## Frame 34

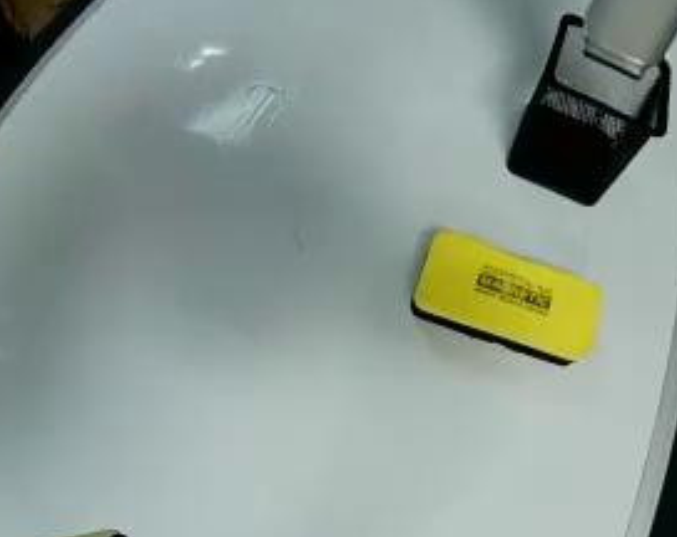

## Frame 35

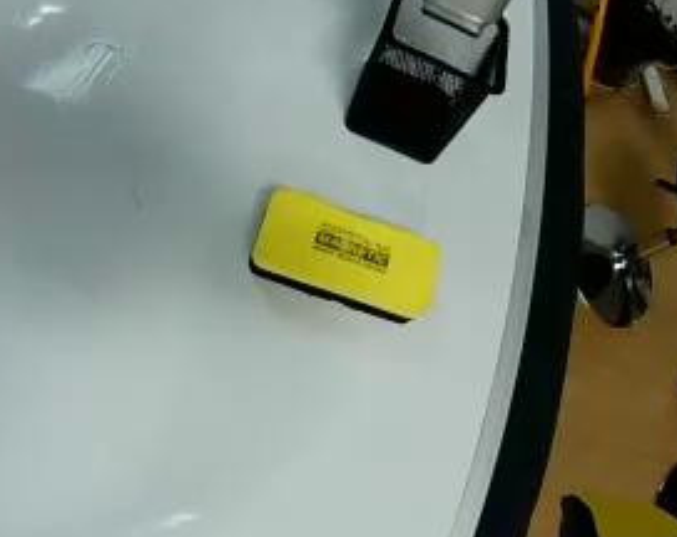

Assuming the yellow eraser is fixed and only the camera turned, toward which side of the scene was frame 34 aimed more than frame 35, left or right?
Left
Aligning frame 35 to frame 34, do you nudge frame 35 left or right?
Right
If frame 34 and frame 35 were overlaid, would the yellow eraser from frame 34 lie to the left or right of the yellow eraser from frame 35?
Right
